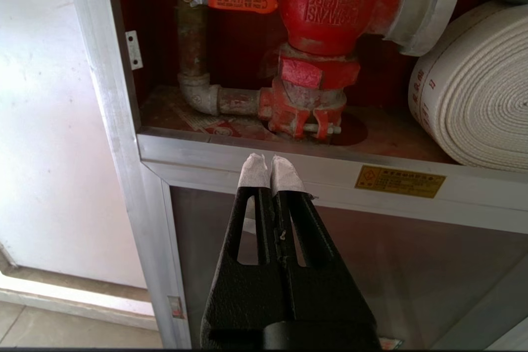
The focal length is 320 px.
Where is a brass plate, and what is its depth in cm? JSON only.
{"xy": [400, 181], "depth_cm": 37.1}
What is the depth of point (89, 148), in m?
0.71
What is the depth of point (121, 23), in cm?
31.8
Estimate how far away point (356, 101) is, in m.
0.49
